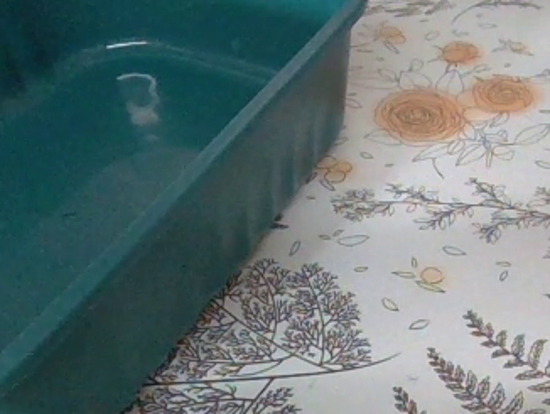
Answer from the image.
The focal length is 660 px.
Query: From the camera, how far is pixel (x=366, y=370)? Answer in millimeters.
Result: That's 196 mm.
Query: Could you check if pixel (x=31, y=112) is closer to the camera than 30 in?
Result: yes
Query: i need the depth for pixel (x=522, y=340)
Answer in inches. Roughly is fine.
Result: About 8 in from the camera.
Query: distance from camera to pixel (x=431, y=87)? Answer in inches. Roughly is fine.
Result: 12 in, roughly.
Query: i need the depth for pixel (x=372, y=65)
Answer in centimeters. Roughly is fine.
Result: About 32 cm from the camera.
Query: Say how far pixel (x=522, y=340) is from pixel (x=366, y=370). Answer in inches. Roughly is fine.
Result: About 2 in, straight-line.
